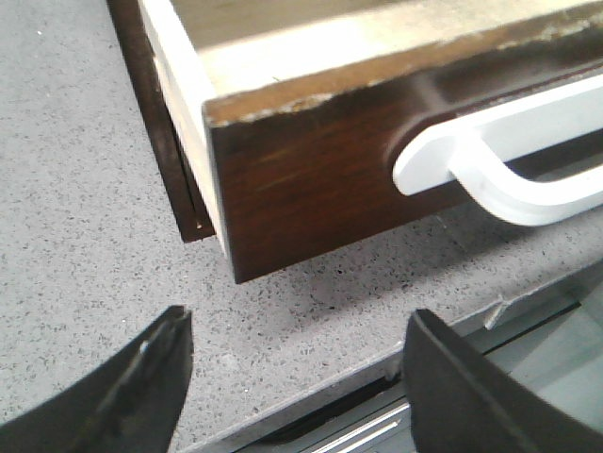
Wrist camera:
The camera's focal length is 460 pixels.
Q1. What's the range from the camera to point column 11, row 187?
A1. 34.2 cm

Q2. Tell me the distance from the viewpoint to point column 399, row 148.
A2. 14.2 cm

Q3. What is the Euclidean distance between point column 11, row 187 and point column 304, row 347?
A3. 24.4 cm

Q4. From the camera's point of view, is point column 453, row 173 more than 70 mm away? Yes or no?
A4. Yes

